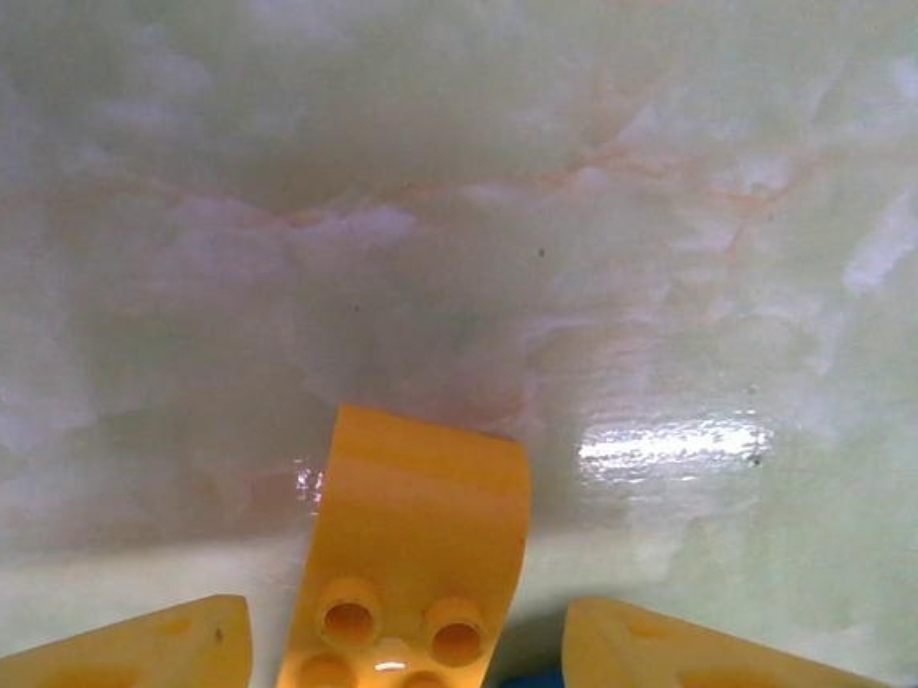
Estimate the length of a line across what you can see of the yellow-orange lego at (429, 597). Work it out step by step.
True size ≈ 3.1 cm
Edges: (305, 569), (505, 614)
Size in pixels = √((505 - 305)² + (614 - 569)²) = 205 px
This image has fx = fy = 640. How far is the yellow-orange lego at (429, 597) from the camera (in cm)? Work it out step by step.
Depth = focal length · true size / size in pixels = 640 · 3.1 / 205 = 9.7 cm
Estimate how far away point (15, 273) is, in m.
0.097
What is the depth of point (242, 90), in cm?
9.0
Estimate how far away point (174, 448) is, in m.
0.107
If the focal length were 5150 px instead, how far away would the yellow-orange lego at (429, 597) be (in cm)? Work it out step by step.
Depth = focal length · true size / size in pixels = 5150 · 3.1 / 205 = 77.9 cm
